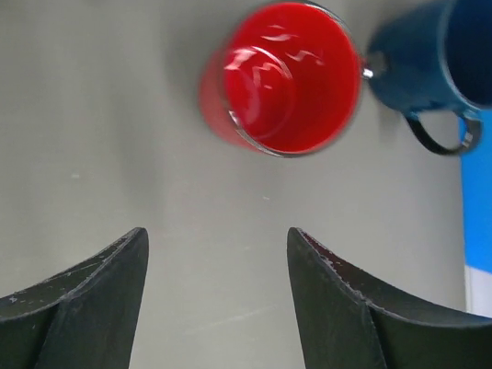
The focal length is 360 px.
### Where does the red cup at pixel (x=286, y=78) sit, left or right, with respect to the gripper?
I'd say right.

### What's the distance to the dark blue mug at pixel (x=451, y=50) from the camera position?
Somewhere near 294 mm.

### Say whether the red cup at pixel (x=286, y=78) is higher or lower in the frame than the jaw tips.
In the frame, the red cup at pixel (x=286, y=78) appears higher than the jaw tips.

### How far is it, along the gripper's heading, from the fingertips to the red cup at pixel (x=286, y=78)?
171 mm ahead.

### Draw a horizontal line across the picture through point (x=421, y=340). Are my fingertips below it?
No.

